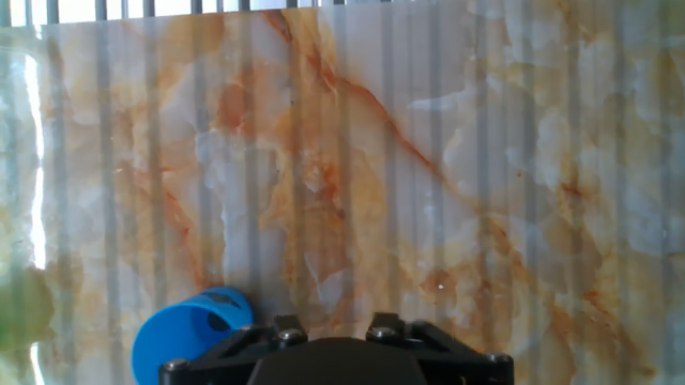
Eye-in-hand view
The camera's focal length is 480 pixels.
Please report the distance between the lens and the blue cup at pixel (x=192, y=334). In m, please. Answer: Roughly 0.398 metres
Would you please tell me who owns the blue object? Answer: I can't tell from the photo.
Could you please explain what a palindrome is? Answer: A palindrome is a word or phrase that reads the same forwards and backwards, such as "level".
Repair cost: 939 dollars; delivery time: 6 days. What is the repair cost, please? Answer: 939 dollars.
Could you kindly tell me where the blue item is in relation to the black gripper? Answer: Next to it, on the left.
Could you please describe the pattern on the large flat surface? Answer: It has a marble-like pattern of cream, grey and orange-brown patches with reddish veins.
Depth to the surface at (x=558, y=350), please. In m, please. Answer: Roughly 0.422 metres
